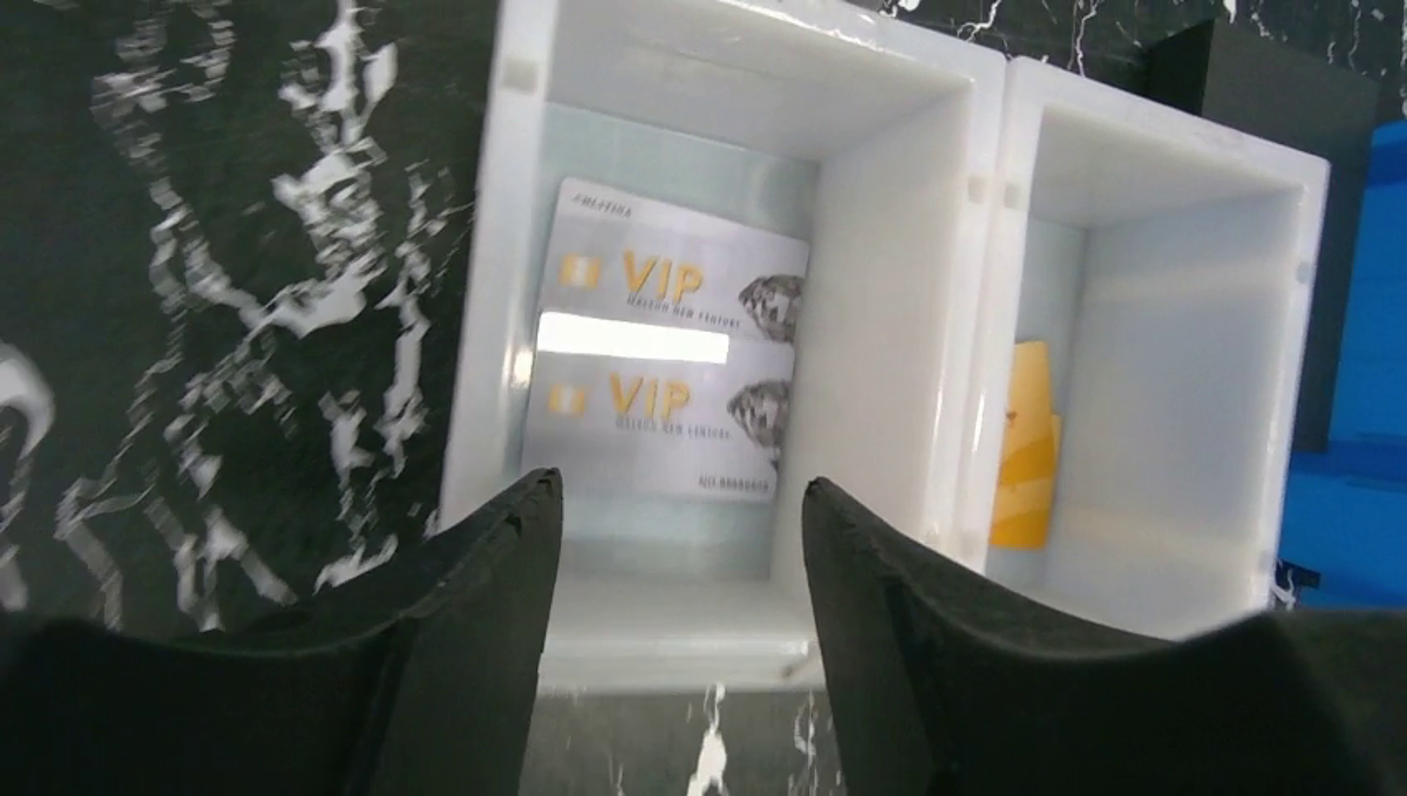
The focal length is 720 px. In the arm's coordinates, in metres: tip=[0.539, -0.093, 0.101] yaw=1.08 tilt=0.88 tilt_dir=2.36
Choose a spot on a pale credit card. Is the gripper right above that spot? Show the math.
Pale credit card: pixel (652, 427)
Going straight down, the gripper lands at: (600, 451)
Gap right in the picture ≈ 0.018 m
Gap up in the picture ≈ 0.007 m
Picture right, in the arm's axes = (cos(yaw), sin(yaw)) = (cos(1.08), sin(1.08)) = (0.471, 0.882)
Picture up, in the arm's axes = (-sin(yaw), cos(yaw)) = (-0.882, 0.471)
Move = gap right × picture right + gap up × picture up = 0.018 × (0.471, 0.882) + 0.007 × (-0.882, 0.471) = (0.002, 0.019) m
Target = tip + move = (0.539, -0.093) + (0.002, 0.019) = (0.541, -0.074) m
Distance to move = √(0.002² + 0.019²) = 0.019 m
Lined up (within 0.02 m)? 0.019 < 0.02, so yes
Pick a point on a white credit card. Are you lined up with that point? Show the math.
White credit card: pixel (661, 264)
Going straight down, the gripper lands at: (600, 451)
Gap right in the picture ≈ 0.020 m
Gap up in the picture ≈ 0.058 m
Picture right, in the arm's axes = (cos(yaw), sin(yaw)) = (cos(1.08), sin(1.08)) = (0.471, 0.882)
Picture up, in the arm's axes = (-sin(yaw), cos(yaw)) = (-0.882, 0.471)
Move = gap right × picture right + gap up × picture up = 0.020 × (0.471, 0.882) + 0.058 × (-0.882, 0.471) = (-0.042, 0.045) m
Target = tip + move = (0.539, -0.093) + (-0.042, 0.045) = (0.497, -0.048) m
Distance to move = √((-0.042)² + 0.045²) = 0.062 m
Lined up (within 0.02 m)? 0.062 ≥ 0.02, so no
